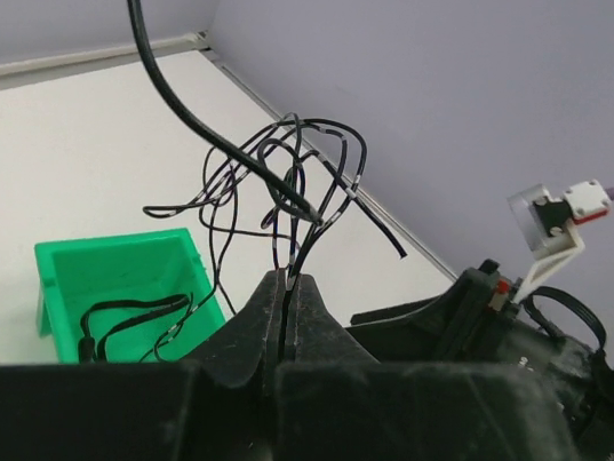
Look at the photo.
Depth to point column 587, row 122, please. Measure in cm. Maybe 54.0cm.
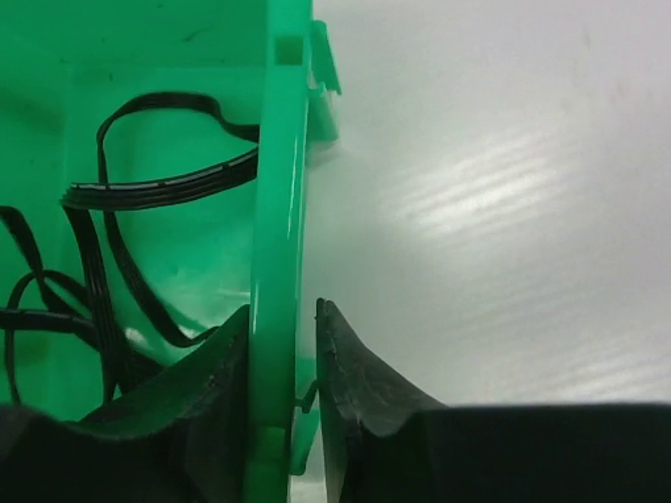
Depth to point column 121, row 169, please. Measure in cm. Maybe 19.5cm.
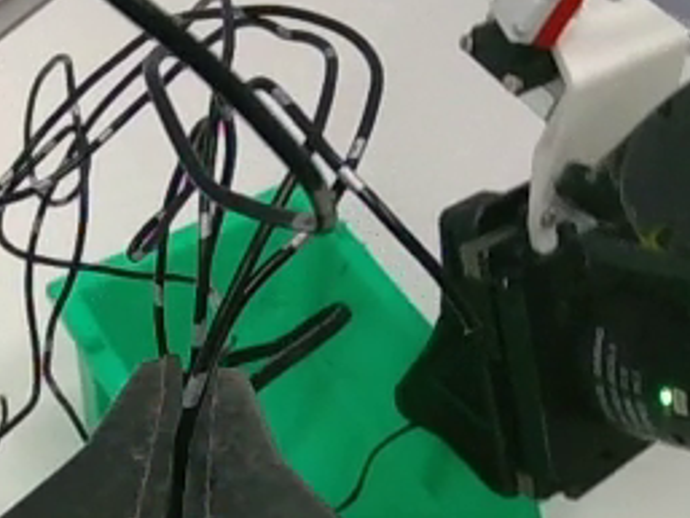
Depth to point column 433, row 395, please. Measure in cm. Maybe 37.3cm.
